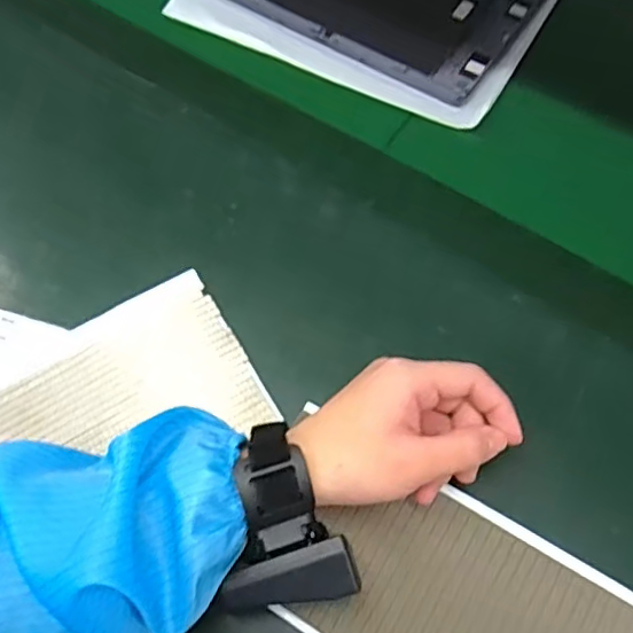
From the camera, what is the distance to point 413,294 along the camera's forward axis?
0.425m

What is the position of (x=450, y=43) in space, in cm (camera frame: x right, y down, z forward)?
(10.6, -21.6, 53.0)

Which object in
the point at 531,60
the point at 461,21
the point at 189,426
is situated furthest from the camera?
the point at 531,60

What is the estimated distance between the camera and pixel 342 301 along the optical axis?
1.424ft

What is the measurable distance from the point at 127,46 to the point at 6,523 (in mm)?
372

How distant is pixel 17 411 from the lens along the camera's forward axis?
0.403 meters

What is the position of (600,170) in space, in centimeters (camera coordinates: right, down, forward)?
(21.4, -10.9, 49.5)

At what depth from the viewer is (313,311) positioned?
43.3 centimetres

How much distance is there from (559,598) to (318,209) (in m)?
0.285

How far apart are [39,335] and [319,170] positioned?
220 mm

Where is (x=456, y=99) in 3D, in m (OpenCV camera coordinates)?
(0.106, -0.162, 0.498)

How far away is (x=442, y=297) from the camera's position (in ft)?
1.378

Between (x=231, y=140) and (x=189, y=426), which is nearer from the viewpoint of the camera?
(x=189, y=426)

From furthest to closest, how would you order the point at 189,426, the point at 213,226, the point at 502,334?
the point at 213,226 → the point at 502,334 → the point at 189,426

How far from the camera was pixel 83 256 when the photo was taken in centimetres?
45.8

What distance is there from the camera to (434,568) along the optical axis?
0.351m

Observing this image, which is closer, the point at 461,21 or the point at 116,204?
the point at 116,204

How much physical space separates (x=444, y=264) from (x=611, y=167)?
0.560ft

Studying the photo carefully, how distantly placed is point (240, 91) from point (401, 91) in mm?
122

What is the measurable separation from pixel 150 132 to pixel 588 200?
13.00 inches

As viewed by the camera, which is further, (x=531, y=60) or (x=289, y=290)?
(x=531, y=60)

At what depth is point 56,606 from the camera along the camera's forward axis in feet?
0.893

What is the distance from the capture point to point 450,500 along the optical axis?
0.364 m
